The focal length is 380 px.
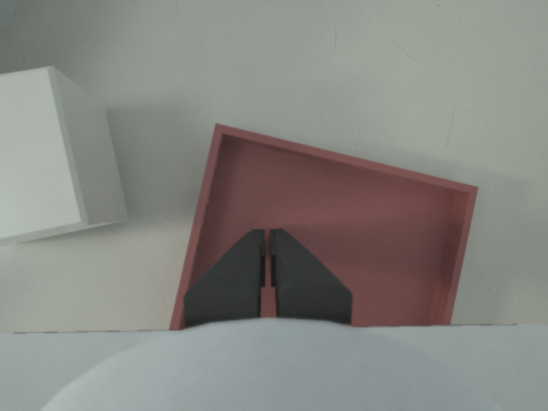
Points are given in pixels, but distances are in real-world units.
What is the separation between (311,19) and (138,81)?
8.2cm

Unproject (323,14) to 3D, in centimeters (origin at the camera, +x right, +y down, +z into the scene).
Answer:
(2.3, -8.7, 17.2)

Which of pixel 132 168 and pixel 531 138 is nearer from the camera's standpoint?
pixel 132 168

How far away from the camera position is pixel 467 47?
7.09 inches

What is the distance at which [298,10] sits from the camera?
0.561 feet

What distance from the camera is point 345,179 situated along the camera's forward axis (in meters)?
0.170

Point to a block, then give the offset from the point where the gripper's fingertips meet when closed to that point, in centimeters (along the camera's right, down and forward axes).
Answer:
[54, 158], offset (-6.3, -3.0, -5.1)

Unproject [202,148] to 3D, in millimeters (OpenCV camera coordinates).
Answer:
(-31, -25, 166)

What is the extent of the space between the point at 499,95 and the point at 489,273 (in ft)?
0.280

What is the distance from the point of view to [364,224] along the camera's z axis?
171mm

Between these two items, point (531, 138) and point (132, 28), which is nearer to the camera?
point (132, 28)

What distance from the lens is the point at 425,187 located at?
0.174 m

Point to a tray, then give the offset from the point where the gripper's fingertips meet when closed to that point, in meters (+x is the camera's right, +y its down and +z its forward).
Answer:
[339, 221], offset (0.032, -0.009, 0.006)

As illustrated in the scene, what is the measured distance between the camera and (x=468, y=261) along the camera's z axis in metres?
0.180

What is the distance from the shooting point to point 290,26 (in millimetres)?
171

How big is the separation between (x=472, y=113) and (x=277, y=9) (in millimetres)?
103

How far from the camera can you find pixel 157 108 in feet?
0.538

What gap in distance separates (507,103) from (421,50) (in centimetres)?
5.0
